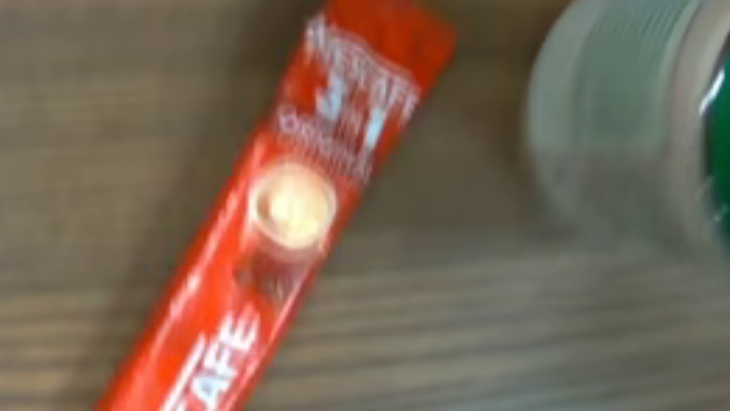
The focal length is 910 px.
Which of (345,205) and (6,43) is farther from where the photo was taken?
(345,205)

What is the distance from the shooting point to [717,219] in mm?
160

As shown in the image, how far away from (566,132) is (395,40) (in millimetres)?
41

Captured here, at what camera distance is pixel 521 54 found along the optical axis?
0.213m

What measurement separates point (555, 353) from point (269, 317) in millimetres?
80

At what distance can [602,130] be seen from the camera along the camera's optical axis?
0.601 ft

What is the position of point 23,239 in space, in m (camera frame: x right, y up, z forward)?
(-0.067, -0.007, 0.175)

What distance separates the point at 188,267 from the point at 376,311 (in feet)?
0.153

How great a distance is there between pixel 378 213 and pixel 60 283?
0.070 meters

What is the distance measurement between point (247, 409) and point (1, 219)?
0.067 meters

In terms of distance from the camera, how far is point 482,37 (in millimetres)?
208

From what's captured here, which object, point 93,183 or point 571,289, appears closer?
point 93,183

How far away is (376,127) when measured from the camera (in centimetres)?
19.4

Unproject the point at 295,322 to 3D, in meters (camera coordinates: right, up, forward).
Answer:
(-0.016, -0.026, 0.201)

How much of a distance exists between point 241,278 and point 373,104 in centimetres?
4.6

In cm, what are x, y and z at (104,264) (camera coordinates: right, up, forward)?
(-5.3, -1.2, 18.2)

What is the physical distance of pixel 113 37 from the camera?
0.176m

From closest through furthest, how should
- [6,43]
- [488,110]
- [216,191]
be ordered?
[6,43] < [216,191] < [488,110]

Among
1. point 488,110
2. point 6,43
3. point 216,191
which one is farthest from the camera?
point 488,110

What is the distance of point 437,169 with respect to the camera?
209 mm

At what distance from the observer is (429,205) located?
0.687 feet

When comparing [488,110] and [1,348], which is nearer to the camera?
[1,348]

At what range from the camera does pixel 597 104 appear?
18.5 cm
